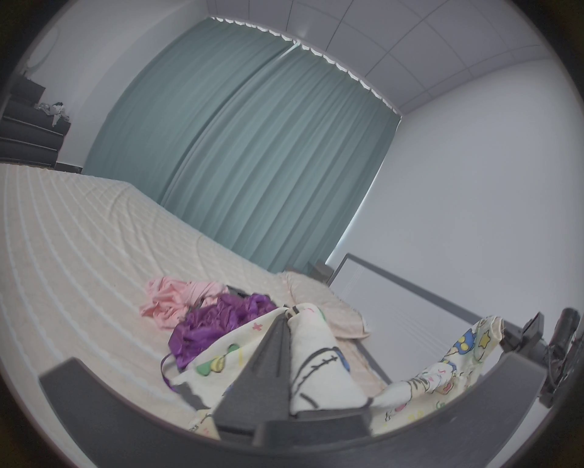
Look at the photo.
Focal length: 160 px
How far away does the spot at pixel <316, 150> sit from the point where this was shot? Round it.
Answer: About 1.5 metres.
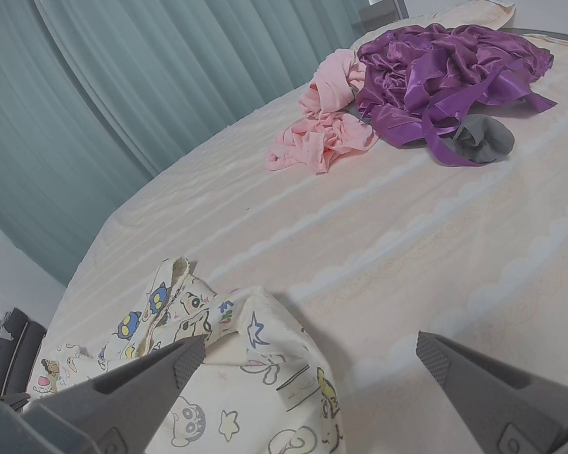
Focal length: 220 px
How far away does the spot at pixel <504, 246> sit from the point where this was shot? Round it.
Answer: About 0.1 metres.
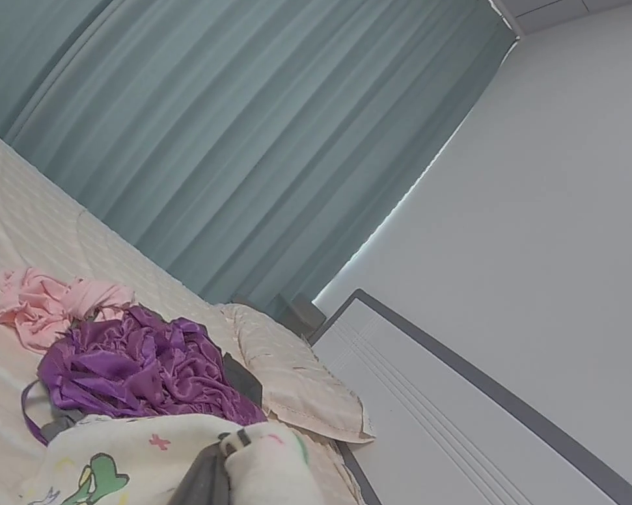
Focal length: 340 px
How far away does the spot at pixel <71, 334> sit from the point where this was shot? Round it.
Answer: About 0.4 metres.
